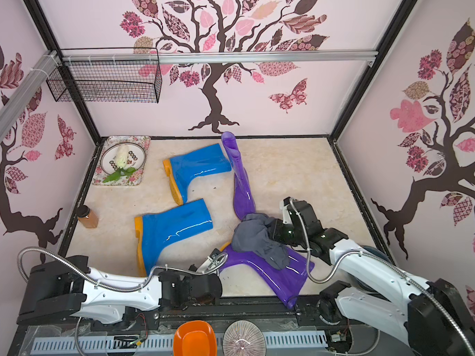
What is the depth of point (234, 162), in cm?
83.6
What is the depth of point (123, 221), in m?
0.95
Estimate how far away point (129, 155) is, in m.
1.14
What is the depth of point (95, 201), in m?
1.01
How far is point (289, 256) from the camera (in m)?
0.83
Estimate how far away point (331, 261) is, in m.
0.60
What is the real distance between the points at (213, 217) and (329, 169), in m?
0.57
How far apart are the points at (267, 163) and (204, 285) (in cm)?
67.2
